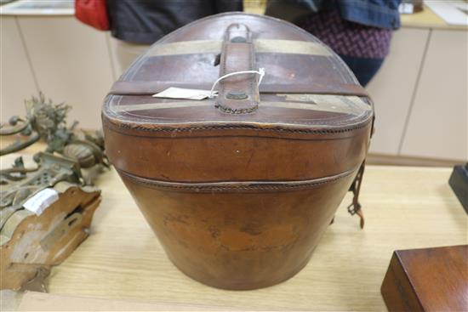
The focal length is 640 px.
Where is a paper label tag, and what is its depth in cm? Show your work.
Location: (183, 93)
Edges: (153, 94), (209, 93)
Size in the image = sqrt((209 - 153)^2 + (94 - 93)^2) = 56 px
True size ≈ 6.4 cm
Distance = focal length * true size / size in the image = 640 * 6.4 / 56 = 73.1 cm
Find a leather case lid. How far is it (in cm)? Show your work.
Location: (282, 87)
Edges: (121, 79), (361, 87)
Size in the image = sqrt((361 - 121)^2 + (87 - 79)^2) = 240 px
True size ≈ 29.3 cm
Distance = focal length * true size / size in the image = 640 * 29.3 / 240 = 78.1 cm
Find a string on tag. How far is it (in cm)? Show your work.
Location: (236, 73)
Edges: (211, 87), (264, 69)
Size in the image = sqrt((264 - 211)^2 + (87 - 69)^2) = 56 px
True size ≈ 6.5 cm
Distance = focal length * true size / size in the image = 640 * 6.5 / 56 = 74.3 cm
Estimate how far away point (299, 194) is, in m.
0.684
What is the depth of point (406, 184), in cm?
104.7
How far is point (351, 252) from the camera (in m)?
0.890
